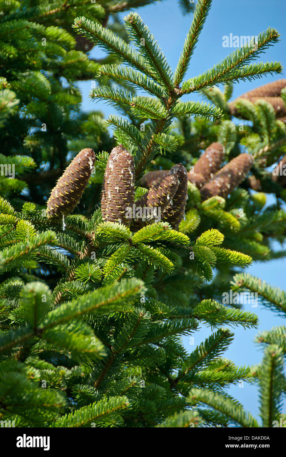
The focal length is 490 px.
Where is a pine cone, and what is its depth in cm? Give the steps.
Position in the image: (118, 186)
Edge pixels: (115, 221), (121, 144)
Apparent span = √((121 − 115)² + (221 − 144)²) = 77 px
True span ≈ 10.0 cm
Depth = focal length × true span ÷ apparent span = 490 × 10.0 ÷ 77 = 63.6 cm
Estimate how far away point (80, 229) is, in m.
0.677
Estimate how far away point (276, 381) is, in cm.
48.0
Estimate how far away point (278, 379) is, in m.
0.480
